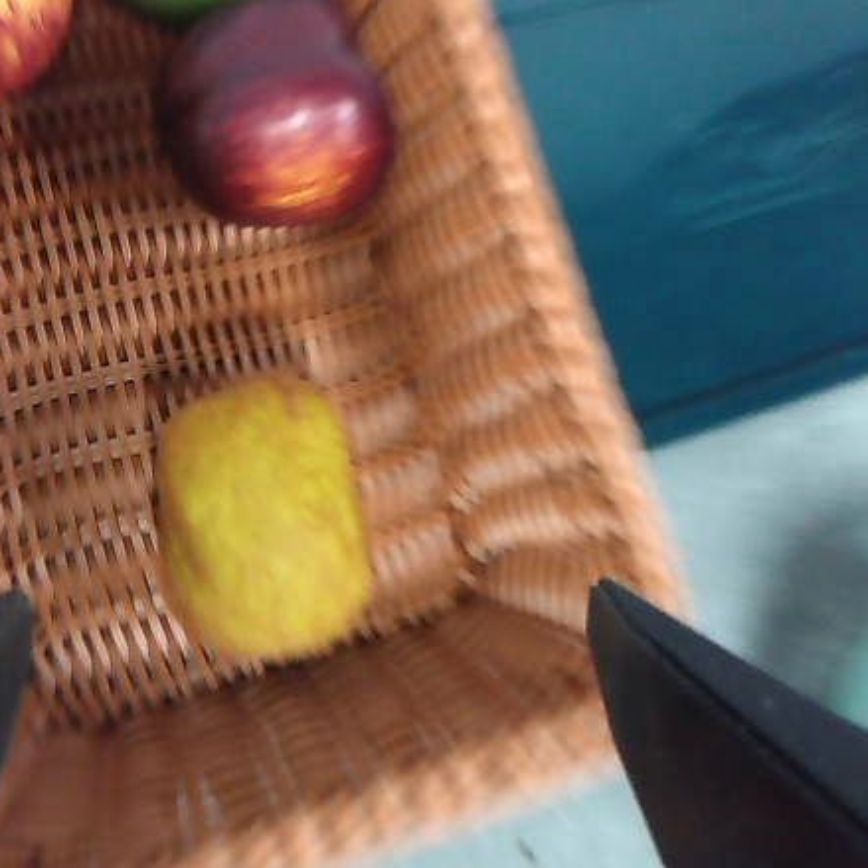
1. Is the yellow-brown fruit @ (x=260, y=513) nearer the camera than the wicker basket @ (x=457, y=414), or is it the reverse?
the yellow-brown fruit
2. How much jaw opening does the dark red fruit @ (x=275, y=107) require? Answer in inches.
2.4 in
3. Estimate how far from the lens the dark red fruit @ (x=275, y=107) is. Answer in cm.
22.6 cm
